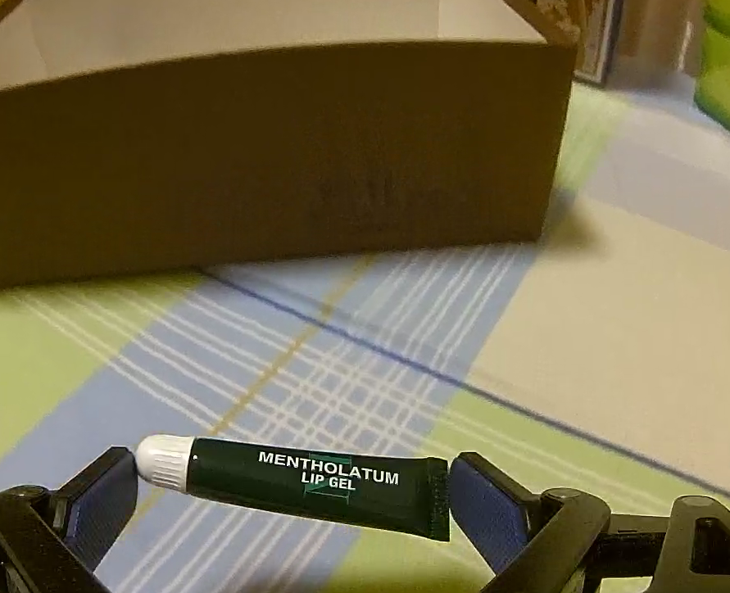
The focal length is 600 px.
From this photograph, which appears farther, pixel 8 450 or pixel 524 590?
pixel 8 450

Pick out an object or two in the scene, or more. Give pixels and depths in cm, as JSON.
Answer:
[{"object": "dark green lip gel tube", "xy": [319, 481], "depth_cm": 13.1}, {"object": "box", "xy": [247, 165], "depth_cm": 27.6}]

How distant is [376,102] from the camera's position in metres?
0.262

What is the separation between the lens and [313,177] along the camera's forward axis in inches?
11.28

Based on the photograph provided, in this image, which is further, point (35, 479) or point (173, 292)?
point (173, 292)

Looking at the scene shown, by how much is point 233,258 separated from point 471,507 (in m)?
0.225

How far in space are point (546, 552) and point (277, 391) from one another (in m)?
0.197

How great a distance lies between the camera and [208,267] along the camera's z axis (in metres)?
0.320

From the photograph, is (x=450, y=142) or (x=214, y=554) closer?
(x=214, y=554)

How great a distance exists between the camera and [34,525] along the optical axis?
77mm

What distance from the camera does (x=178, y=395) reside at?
0.259 metres

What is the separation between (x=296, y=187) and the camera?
0.289 m

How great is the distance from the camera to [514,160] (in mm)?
294

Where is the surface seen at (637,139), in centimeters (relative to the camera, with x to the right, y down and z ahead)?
(20.9, -11.9, 42.4)

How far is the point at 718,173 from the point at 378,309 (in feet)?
0.970

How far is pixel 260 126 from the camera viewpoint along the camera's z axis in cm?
26.3

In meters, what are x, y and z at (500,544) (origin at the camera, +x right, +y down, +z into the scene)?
(0.026, 0.045, 0.105)

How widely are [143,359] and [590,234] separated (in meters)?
0.254
